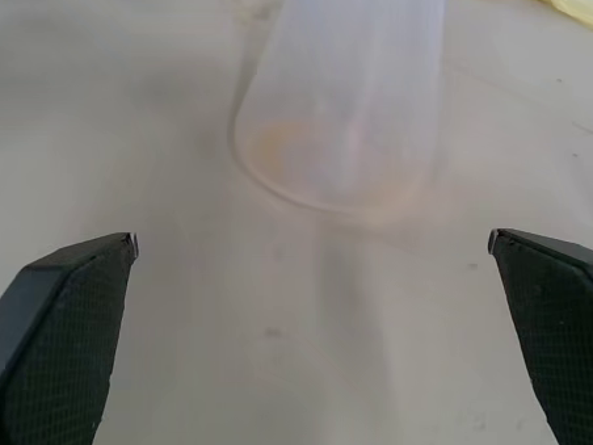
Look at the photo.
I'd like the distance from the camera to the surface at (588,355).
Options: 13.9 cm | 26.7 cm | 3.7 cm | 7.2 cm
7.2 cm
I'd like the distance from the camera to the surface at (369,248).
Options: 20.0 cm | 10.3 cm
20.0 cm
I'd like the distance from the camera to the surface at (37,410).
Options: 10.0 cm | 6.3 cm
6.3 cm
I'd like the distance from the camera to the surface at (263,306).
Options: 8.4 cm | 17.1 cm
17.1 cm
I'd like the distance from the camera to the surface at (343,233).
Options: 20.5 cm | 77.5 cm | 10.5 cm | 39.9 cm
20.5 cm
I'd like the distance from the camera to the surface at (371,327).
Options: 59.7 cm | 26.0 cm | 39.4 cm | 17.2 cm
17.2 cm
